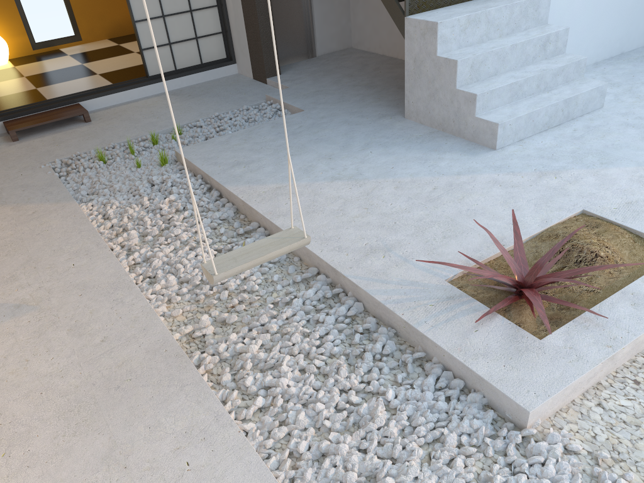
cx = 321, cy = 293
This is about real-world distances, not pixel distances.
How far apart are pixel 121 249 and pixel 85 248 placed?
8.0 inches

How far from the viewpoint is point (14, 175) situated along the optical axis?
4.30 metres

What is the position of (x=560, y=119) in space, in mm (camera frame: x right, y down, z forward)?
(1703, -1251, 3973)

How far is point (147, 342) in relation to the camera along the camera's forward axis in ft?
8.25

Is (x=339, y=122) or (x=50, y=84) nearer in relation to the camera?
(x=339, y=122)

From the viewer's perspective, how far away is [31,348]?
2558mm

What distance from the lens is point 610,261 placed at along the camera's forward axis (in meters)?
2.59

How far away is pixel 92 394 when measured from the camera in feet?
7.48

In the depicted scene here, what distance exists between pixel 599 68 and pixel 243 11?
3422 mm

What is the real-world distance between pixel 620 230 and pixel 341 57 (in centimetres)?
422

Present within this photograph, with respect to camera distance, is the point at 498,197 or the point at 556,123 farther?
the point at 556,123

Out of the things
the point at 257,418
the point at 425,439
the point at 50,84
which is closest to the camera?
the point at 425,439

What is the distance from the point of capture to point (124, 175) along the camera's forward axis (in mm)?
4169

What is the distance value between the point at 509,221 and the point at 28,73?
20.0ft

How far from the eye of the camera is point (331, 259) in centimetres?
283

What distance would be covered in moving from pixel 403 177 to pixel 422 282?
1157 mm

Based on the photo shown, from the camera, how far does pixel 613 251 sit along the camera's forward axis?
8.62 feet

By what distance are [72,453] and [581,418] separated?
187 cm

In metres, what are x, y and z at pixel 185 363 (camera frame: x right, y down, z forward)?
(-0.58, 0.30, 2.38)

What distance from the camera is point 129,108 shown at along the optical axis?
18.0 feet

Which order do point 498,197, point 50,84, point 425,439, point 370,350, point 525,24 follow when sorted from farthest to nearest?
point 50,84 → point 525,24 → point 498,197 → point 370,350 → point 425,439

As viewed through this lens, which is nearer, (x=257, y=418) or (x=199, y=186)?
(x=257, y=418)

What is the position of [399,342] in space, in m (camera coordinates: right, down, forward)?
(0.34, 0.21, 2.44)
